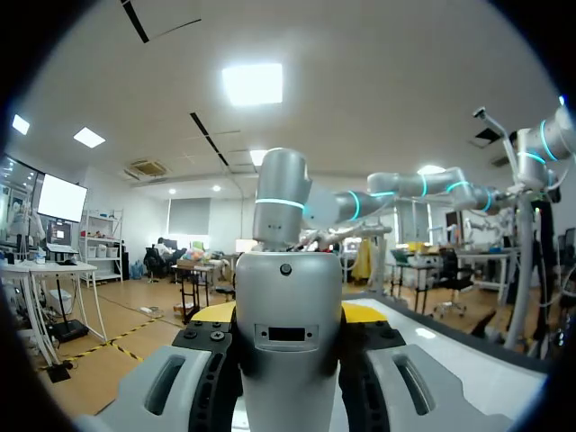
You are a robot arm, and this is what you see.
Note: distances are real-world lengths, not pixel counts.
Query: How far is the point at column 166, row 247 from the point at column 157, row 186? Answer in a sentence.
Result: The point at column 166, row 247 and the point at column 157, row 186 are 1.73 meters apart.
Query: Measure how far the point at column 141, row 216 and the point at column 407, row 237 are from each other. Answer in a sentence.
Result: The Euclidean distance from the point at column 141, row 216 to the point at column 407, row 237 measures 7.22 meters.
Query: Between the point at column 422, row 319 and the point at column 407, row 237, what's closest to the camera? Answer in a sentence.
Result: Comparing the point at column 422, row 319 and the point at column 407, row 237, the smaller distance from the camera belongs to the point at column 422, row 319.
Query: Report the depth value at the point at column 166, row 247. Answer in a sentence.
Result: From where the picture was taken, the point at column 166, row 247 is about 4.56 meters away.
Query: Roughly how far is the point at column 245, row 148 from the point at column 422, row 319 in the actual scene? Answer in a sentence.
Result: The 3D distance between the point at column 245, row 148 and the point at column 422, row 319 comes to 3.29 meters.
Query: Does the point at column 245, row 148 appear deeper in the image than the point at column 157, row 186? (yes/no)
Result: No
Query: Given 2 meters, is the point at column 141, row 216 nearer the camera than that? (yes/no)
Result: No
